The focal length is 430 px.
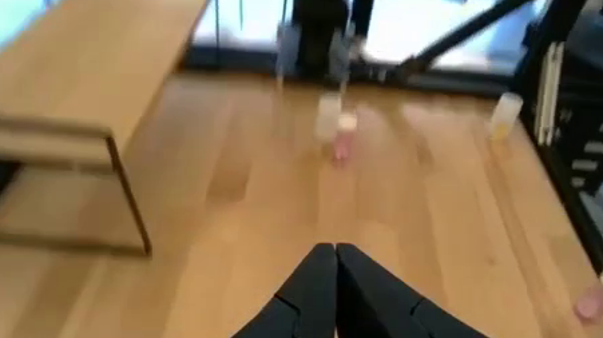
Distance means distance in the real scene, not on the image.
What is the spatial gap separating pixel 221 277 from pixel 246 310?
0.049m

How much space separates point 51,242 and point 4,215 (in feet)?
0.250

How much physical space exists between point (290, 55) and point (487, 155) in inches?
13.73

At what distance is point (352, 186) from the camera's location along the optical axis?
1.879 feet

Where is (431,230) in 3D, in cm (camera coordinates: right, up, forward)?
(15.8, -7.5, 52.6)

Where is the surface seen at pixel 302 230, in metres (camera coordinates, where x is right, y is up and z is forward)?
(0.001, -0.073, 0.509)

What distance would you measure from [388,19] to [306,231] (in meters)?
0.633

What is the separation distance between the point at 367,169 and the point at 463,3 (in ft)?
2.183

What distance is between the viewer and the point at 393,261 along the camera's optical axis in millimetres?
487

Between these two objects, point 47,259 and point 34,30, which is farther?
point 34,30

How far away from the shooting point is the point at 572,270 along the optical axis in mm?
501

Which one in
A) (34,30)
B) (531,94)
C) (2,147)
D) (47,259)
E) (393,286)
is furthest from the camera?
(531,94)

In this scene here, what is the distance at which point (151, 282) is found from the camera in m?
0.441

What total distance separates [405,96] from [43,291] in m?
0.595

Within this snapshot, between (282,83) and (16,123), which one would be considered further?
(282,83)

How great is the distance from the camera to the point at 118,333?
1.304 feet

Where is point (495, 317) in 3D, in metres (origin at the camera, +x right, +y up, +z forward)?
(0.203, -0.155, 0.446)

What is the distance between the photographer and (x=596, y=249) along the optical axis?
0.524 metres

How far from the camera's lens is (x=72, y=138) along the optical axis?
37.5 cm

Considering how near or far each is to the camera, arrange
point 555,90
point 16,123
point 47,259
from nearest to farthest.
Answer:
point 16,123 < point 47,259 < point 555,90

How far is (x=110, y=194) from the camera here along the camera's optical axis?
525mm

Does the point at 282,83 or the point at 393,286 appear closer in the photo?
the point at 393,286

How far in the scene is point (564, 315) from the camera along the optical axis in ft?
1.489
